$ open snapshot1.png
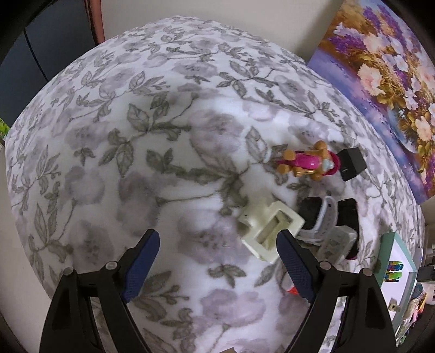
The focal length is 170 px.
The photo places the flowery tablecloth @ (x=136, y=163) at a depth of 16.1 cm.
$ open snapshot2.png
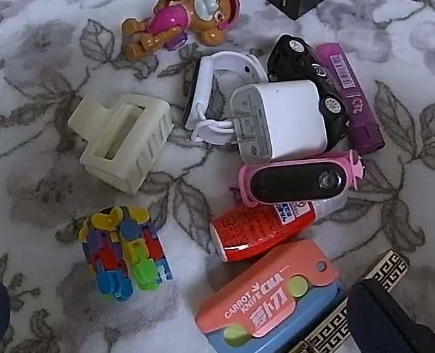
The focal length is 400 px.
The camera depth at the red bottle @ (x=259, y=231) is 19.5 cm.
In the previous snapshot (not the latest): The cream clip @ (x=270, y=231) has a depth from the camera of 14.0 cm.
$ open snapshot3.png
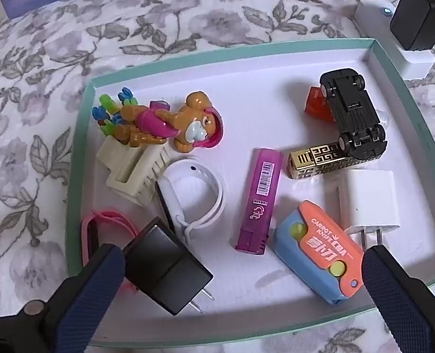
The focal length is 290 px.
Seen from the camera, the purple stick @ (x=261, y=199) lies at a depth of 20.4 cm.
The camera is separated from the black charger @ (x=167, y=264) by 16.6 cm.
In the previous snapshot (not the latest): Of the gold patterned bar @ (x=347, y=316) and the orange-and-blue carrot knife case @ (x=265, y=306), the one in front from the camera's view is the gold patterned bar.
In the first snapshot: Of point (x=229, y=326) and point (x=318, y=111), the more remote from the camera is point (x=318, y=111).
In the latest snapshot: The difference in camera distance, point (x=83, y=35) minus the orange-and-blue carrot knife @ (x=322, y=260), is 14.5 cm.
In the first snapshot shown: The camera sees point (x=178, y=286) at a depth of 13.1 cm.
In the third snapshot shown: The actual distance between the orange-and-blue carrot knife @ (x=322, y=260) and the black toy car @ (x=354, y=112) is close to 10.7 cm.
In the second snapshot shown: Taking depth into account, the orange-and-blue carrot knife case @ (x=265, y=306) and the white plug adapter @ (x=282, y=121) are 9.0 cm apart.
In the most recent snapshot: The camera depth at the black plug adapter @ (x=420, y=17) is 19.0 cm.
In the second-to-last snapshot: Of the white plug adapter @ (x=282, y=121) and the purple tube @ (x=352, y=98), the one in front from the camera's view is the white plug adapter.
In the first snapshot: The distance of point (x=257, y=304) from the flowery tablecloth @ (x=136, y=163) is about 19.3 cm.
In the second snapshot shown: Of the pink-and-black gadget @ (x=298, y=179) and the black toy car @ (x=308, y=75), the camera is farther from the black toy car.
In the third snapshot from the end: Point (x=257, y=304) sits 13.3 cm from the camera.
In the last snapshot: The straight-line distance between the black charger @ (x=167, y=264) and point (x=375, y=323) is 15.1 cm.
